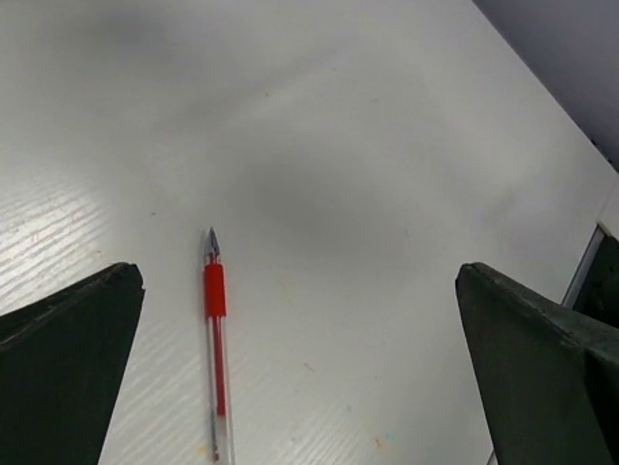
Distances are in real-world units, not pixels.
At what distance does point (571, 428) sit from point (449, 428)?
0.28m

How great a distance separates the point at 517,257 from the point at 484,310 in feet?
1.18

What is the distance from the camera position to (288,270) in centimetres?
33.1

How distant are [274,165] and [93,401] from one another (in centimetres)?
25.6

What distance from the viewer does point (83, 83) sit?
31.3 cm

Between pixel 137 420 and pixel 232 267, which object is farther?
pixel 232 267

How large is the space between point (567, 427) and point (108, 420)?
10.3 centimetres

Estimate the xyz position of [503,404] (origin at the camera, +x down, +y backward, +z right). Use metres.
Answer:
(0.037, -0.116, 0.042)

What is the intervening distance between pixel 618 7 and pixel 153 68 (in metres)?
0.55

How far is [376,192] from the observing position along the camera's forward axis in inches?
15.85

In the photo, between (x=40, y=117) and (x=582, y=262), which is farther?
(x=582, y=262)

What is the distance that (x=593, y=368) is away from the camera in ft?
0.25

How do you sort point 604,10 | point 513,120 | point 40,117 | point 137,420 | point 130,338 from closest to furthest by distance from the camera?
point 130,338 < point 137,420 < point 40,117 < point 513,120 < point 604,10

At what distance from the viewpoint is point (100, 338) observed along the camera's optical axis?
4.95 inches

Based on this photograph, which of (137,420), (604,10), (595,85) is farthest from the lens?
(595,85)

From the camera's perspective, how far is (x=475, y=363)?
0.453 feet

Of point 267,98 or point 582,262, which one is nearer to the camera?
point 267,98

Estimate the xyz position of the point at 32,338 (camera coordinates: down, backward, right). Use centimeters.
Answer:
(1.9, -9.7, -5.0)

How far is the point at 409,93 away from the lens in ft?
1.59

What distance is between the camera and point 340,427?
303mm

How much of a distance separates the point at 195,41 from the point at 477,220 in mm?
269

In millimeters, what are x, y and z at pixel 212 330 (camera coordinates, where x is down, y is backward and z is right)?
(52, -288, -52)

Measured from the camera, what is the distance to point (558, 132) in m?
0.60
